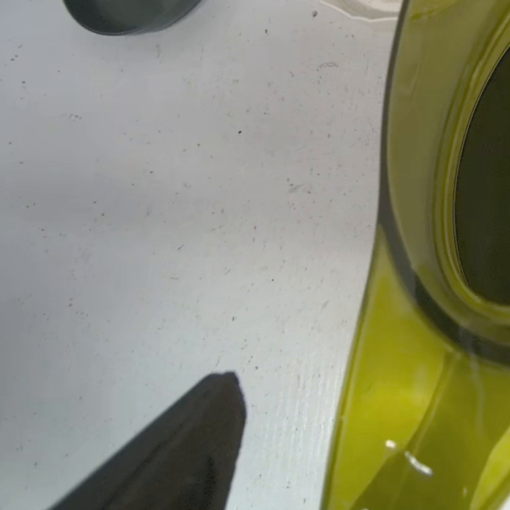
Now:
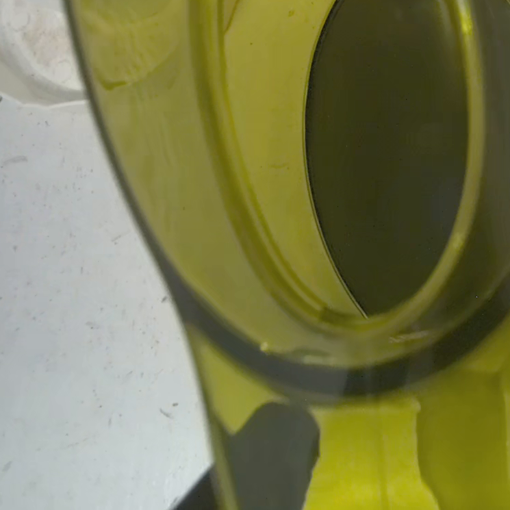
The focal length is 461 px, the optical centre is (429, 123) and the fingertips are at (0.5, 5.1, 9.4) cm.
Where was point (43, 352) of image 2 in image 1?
[351, 222]
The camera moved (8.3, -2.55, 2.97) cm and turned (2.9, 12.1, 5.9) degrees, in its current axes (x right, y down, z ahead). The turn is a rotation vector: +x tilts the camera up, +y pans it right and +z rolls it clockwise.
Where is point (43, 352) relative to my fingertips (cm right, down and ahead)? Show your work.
Same point in image 1: (351, 222)
Lens distortion: small
With the camera's turn undone = (351, 222) rotated by (-2.9, -12.1, -5.9) degrees = (257, 267)
Parallax in x = 257 - 43 = 214 px
Pixels from centre = 257 - 429 = -172 px
Depth = (focal length * move right - pixels from centre * move ahead) / parallax = (461 * 8.3 - (-172) * 2.97) / 214 = (3826.3 - (-510.84)) / 214 = 4337.14 / 214 = 20.3 cm
Right of the camera: about -17.2 cm
Down from the camera: about 9.5 cm
Offset = (right, down, depth) - fingertips = (-17.2, 9.5, 20.3) - (0.5, 5.1, 9.4) = (-17.7, 4.4, 10.9) cm
Is that point where the fingertips would close? no
